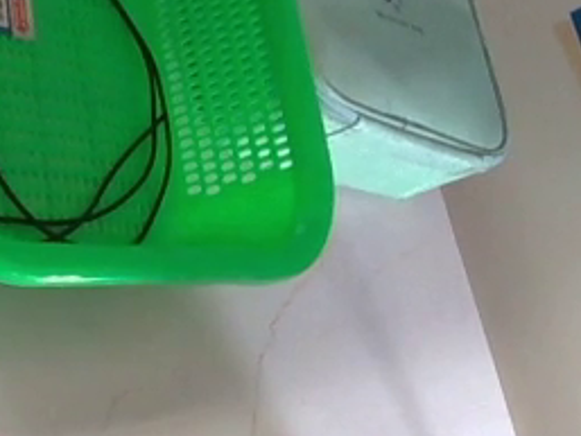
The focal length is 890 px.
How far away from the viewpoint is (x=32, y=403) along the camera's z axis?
1.368 ft

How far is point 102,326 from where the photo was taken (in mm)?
462

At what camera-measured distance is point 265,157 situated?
1.634 feet

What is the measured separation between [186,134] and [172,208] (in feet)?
0.150

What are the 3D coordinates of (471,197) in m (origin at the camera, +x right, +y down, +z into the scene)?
(0.167, -0.020, 0.867)

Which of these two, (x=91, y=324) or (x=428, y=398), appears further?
(x=428, y=398)

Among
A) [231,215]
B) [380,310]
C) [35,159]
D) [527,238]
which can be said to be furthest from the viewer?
[527,238]

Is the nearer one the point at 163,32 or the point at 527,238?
the point at 163,32

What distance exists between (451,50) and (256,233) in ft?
0.914

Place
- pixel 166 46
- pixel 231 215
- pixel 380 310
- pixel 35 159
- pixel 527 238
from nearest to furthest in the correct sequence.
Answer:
pixel 35 159 → pixel 231 215 → pixel 166 46 → pixel 380 310 → pixel 527 238

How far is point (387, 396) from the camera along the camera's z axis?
2.118 ft

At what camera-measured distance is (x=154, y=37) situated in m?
0.543

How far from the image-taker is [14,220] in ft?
1.425

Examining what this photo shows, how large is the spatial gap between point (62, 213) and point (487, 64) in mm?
399

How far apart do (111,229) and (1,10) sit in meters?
0.134

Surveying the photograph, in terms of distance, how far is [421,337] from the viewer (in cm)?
70.1

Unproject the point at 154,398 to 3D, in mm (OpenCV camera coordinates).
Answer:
(-74, 97, 476)

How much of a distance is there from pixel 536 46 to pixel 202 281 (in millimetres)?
531

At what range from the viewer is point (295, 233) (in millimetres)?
462

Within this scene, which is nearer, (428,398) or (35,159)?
(35,159)

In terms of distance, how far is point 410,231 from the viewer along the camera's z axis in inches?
28.93

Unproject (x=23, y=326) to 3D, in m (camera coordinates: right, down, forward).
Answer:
(-0.130, 0.053, 0.424)

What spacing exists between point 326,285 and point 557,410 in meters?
0.315
